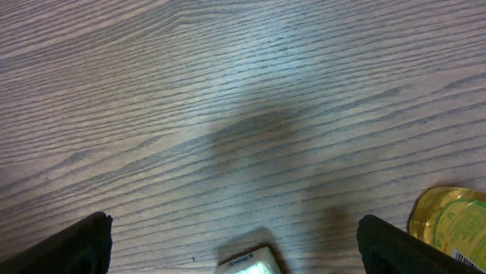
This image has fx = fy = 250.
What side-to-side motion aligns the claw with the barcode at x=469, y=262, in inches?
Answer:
5.0 to the right
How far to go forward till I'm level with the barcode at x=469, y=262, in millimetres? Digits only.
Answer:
24
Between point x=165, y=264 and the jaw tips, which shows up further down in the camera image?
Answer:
point x=165, y=264
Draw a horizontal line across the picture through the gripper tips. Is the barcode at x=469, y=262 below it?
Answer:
yes
